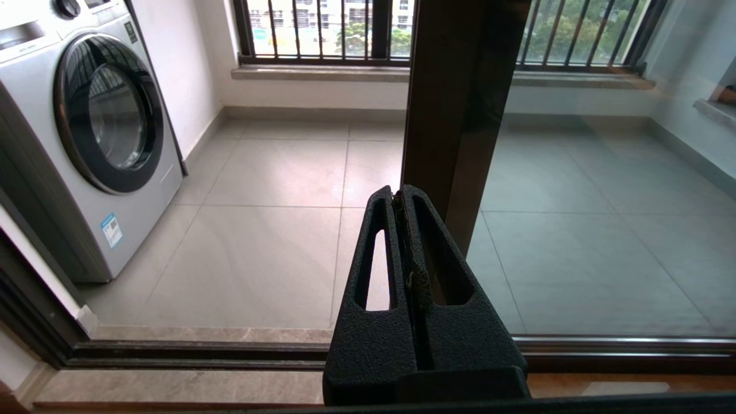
**Question:** What's the depth to point column 448, row 23? Roughly is fine. Answer in a sentence.
**Answer:** The estimated depth of point column 448, row 23 from the camera is 0.5 meters.

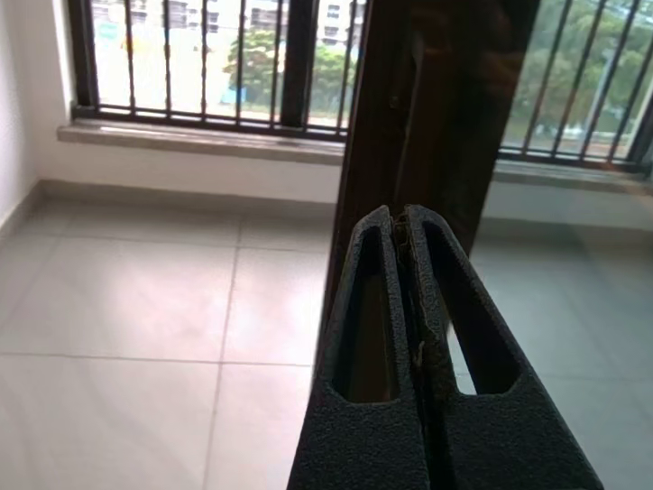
**Question:** What's the depth to point column 189, row 79? Roughly is fine. Answer in a sentence.
**Answer:** The estimated depth of point column 189, row 79 from the camera is 2.1 meters.

